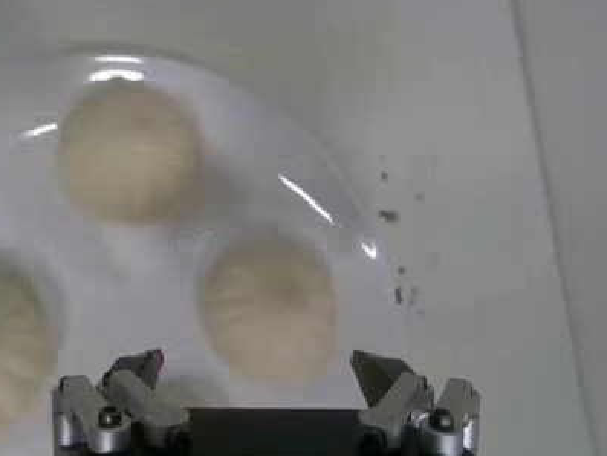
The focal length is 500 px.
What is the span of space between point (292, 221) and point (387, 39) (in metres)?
0.17

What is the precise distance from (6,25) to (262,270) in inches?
8.54

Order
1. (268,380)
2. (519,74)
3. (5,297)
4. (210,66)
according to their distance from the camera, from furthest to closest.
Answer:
(519,74) > (210,66) > (268,380) > (5,297)

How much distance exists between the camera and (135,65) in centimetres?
28.4

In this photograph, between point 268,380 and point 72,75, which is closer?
point 72,75

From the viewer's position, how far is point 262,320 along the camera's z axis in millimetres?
311

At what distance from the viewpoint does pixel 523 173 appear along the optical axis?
0.42 meters

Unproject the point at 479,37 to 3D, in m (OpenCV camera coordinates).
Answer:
(0.142, -0.156, 0.438)

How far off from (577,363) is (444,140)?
196 mm

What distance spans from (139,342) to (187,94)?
0.15m

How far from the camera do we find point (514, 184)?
41.9 centimetres

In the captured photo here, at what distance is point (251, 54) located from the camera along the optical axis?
34.9 centimetres

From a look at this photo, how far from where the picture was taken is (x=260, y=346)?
307 millimetres

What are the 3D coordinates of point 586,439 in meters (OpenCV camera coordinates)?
(0.207, 0.157, 0.394)

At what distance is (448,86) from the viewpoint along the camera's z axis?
1.357 ft

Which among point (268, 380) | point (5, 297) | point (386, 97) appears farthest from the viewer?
point (386, 97)

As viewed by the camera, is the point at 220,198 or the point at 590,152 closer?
the point at 220,198

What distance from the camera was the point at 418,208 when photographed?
378mm

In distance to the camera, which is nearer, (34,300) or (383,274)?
(34,300)

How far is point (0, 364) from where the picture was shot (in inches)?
8.21

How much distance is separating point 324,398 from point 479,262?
0.16 meters

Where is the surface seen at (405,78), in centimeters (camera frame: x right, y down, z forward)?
(7.6, -11.3, 39.9)

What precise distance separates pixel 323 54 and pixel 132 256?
203 millimetres
